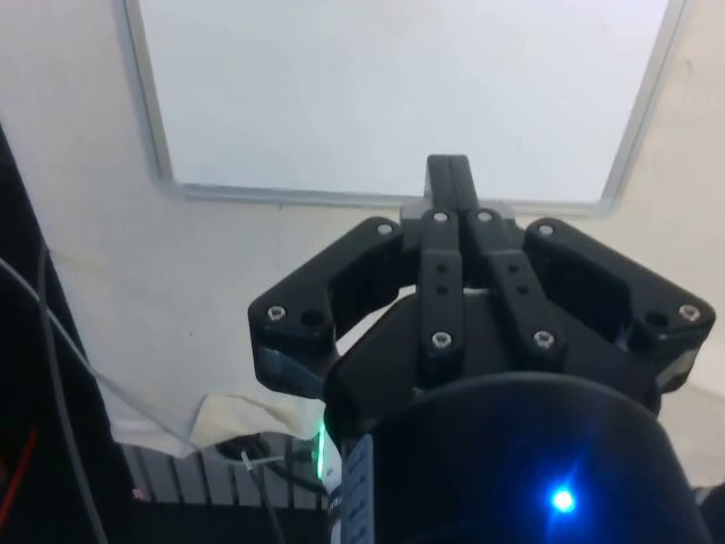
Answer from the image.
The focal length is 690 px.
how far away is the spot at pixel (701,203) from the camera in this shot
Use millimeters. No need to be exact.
Looks like 596 millimetres.
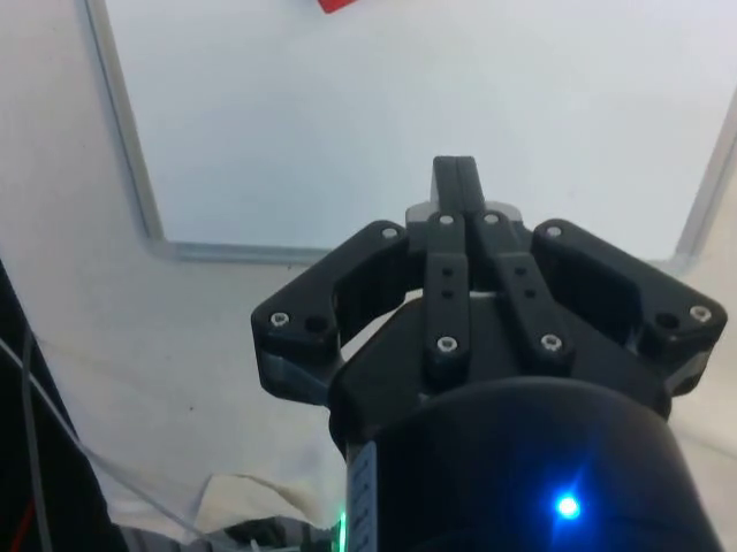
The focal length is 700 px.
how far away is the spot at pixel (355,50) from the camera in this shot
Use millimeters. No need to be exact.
Looks like 416 millimetres.
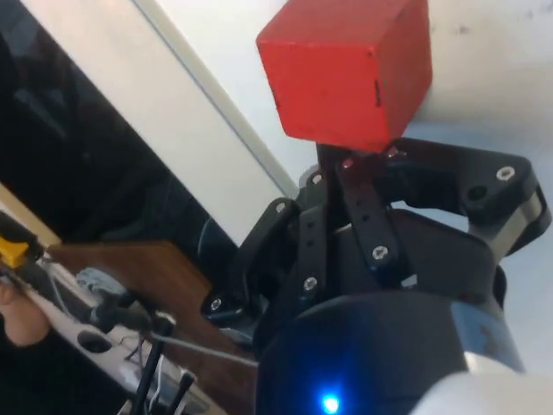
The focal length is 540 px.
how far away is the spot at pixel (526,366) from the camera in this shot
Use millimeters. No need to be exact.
Looks like 395 millimetres.
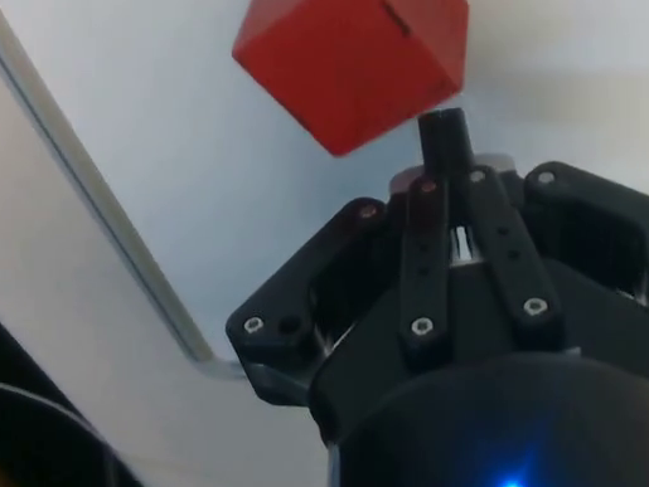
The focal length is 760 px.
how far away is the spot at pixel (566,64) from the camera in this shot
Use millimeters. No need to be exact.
Looks like 279 millimetres.
